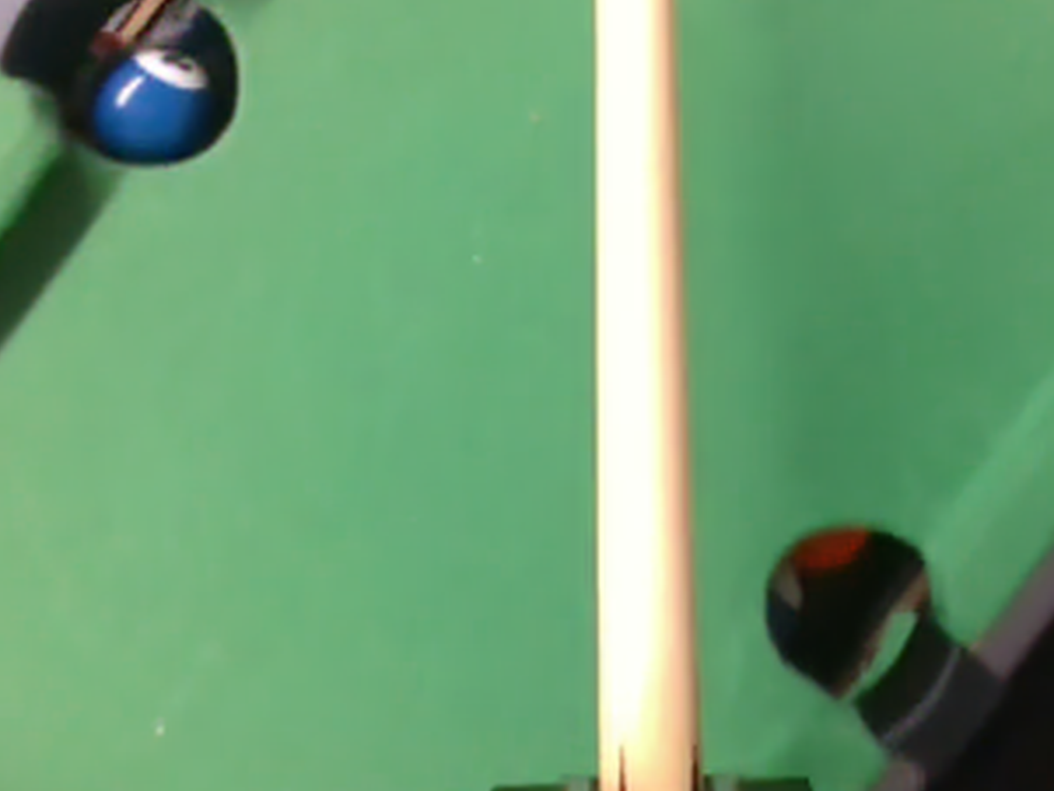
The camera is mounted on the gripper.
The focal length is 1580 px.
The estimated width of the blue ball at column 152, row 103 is 2.3 cm.
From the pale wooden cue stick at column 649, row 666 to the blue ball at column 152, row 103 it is 18.5 cm.
